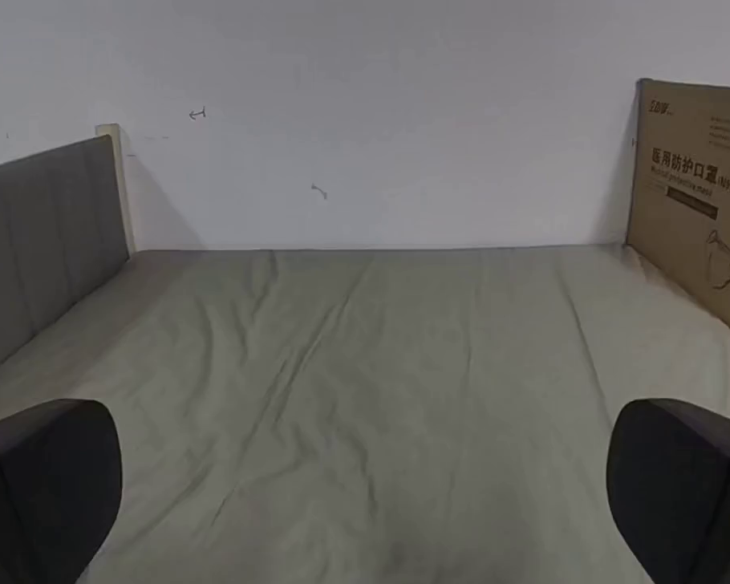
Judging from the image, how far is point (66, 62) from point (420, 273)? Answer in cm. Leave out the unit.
119.9
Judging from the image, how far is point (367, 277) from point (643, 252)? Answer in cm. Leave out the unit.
80.4
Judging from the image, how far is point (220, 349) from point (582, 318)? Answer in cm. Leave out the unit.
71.4
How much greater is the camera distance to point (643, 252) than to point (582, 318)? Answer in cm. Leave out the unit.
28.8
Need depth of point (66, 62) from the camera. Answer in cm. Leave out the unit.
104.9
